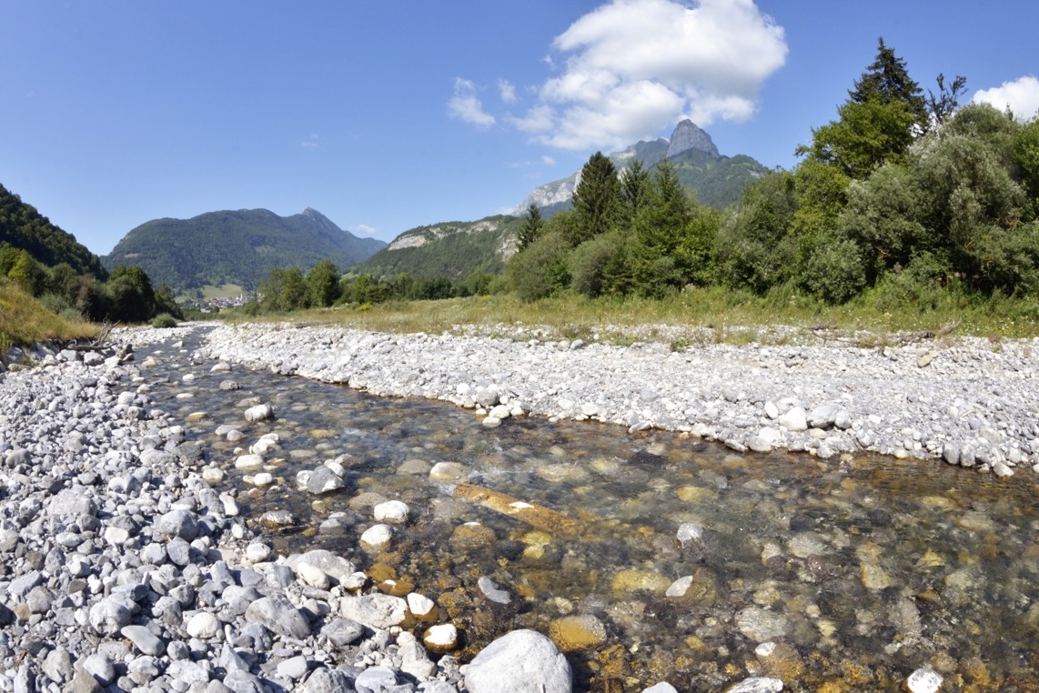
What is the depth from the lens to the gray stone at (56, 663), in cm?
286.9
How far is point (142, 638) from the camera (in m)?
3.217
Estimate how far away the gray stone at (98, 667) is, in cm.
287.5
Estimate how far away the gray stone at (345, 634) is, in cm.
385.5
